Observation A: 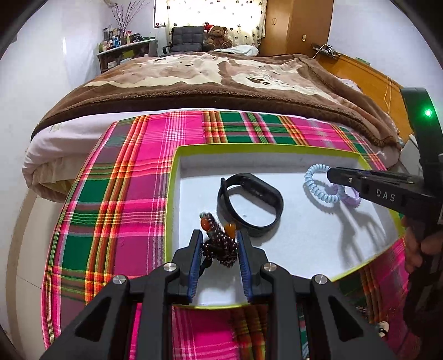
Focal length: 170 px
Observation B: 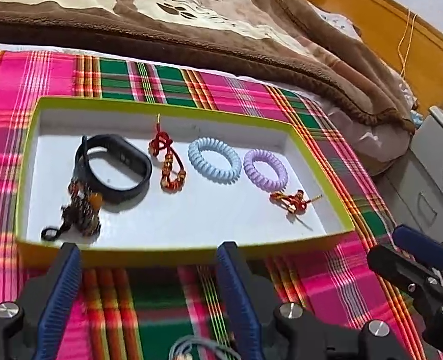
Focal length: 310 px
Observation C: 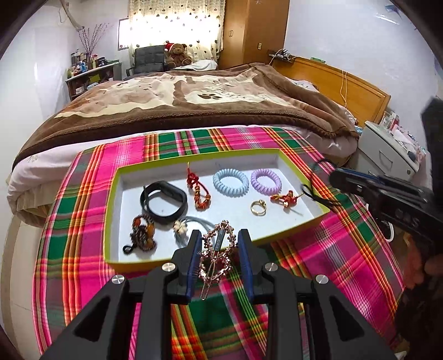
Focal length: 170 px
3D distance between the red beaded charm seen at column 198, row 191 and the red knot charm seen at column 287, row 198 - 12 centimeters.
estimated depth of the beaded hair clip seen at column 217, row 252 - 12 centimeters.
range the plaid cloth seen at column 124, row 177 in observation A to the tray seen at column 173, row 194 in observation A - 8 centimeters.
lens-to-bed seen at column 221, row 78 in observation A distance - 62 centimeters.
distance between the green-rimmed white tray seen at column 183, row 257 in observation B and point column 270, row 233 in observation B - 10 centimeters.
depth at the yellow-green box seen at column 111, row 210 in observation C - 18 centimeters.
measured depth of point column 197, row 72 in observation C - 144 centimeters.
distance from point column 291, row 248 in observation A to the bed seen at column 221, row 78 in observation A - 73 centimeters.
